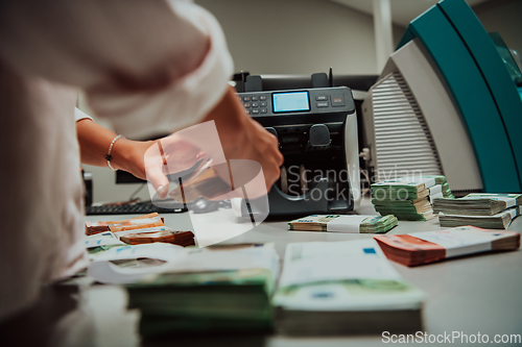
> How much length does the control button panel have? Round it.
0.20 m
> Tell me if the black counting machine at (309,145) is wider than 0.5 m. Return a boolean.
false
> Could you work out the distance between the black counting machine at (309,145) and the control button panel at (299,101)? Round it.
0.09 m
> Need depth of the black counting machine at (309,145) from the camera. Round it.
0.67 m
